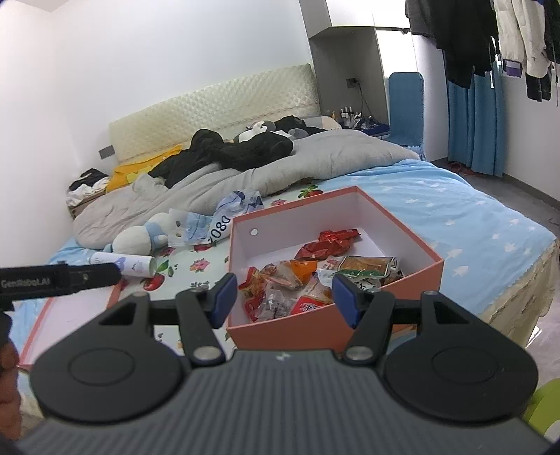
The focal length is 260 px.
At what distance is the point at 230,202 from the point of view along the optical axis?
29.27 inches

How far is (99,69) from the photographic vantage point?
5.195ft

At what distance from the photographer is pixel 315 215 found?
614 millimetres

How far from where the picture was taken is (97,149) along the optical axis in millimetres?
1879

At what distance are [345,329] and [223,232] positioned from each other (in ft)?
1.593

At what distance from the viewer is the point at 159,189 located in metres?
1.108

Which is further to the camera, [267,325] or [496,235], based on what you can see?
[496,235]

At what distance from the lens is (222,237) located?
2.376 feet

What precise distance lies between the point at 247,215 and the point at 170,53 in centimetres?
196.4

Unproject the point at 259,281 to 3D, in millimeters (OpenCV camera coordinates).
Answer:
(-47, 121, 472)

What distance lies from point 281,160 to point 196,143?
0.570m

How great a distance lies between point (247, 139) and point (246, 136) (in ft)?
0.093

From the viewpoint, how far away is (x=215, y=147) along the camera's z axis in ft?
3.929

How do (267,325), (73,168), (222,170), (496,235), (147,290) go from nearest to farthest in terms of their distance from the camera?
(267,325)
(496,235)
(147,290)
(222,170)
(73,168)

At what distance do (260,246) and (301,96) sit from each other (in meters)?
1.771

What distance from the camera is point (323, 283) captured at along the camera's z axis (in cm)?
40.2

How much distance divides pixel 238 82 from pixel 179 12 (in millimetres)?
896

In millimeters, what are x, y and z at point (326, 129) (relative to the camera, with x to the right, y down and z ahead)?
(283, -590, 1690)

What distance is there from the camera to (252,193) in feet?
2.659

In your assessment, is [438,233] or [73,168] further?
[73,168]

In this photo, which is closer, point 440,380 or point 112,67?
point 440,380

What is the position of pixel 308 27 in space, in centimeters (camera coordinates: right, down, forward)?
(20.2, -155.6, 173.3)

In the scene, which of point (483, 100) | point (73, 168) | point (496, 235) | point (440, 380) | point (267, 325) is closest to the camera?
point (440, 380)
